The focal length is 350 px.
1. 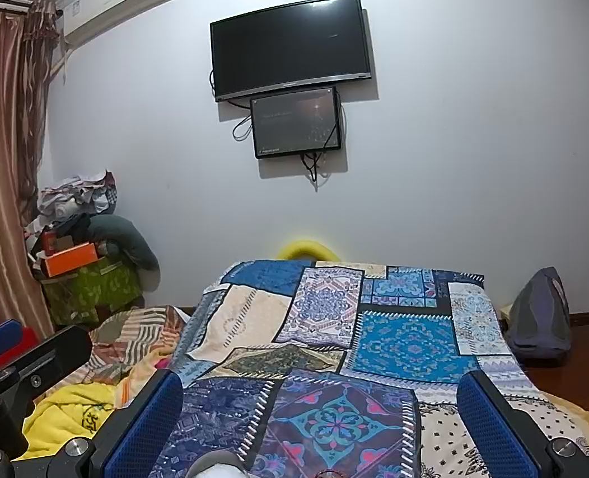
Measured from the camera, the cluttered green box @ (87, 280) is 1.50 m away.
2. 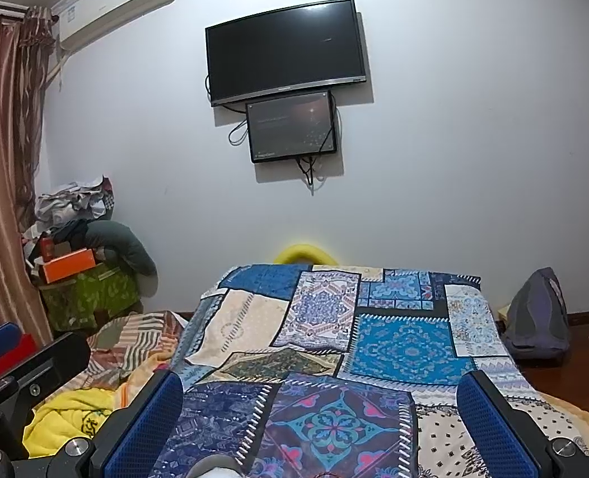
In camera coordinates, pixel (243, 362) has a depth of 0.63 m.
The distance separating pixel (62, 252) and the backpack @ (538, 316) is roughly 2.28 m.
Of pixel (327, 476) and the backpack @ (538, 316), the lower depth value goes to pixel (327, 476).
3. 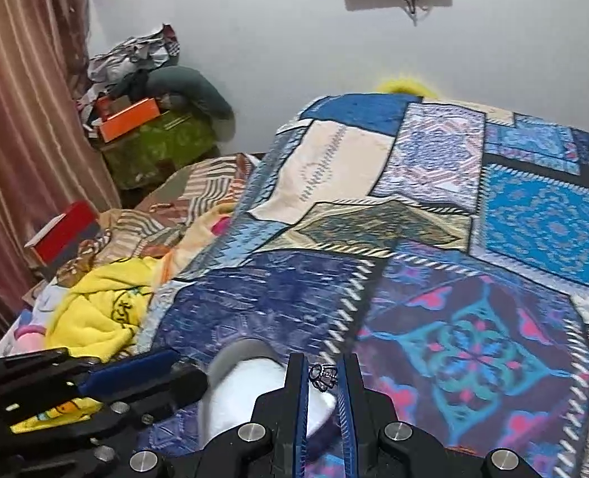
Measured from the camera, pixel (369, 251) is 0.33 m away.
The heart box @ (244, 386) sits 0.23 m from the camera.
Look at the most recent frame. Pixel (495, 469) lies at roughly 0.05 m from the camera.
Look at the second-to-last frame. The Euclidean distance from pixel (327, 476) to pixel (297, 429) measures 0.08 m.
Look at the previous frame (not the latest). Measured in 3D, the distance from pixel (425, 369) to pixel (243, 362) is 0.35 m.
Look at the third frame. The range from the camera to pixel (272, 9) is 1.28 m.
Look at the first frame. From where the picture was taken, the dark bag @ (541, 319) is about 1.21 m away.
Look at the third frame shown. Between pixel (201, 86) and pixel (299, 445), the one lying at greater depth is pixel (201, 86).
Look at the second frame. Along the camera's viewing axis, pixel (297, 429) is 0.39 m out.
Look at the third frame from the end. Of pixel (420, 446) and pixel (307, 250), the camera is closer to pixel (420, 446).
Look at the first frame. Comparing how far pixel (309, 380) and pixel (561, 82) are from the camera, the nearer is pixel (309, 380).
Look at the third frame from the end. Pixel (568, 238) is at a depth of 1.33 m.
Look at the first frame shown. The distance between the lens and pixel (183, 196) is 1.77 m.
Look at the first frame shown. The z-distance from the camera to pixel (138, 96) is 1.71 m.
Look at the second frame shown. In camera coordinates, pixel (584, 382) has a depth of 0.98 m.
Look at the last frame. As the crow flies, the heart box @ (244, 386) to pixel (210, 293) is 0.13 m.
